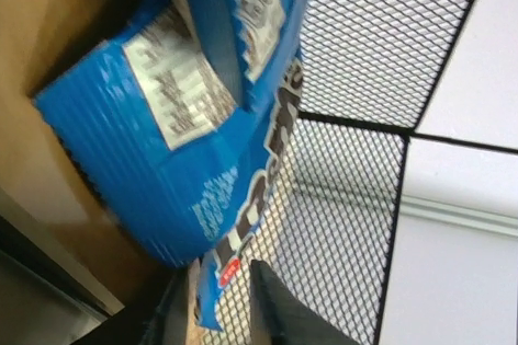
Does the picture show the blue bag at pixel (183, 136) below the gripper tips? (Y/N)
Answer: N
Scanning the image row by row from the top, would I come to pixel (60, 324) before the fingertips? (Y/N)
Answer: N
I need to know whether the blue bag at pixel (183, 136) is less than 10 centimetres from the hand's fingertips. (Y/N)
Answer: Y
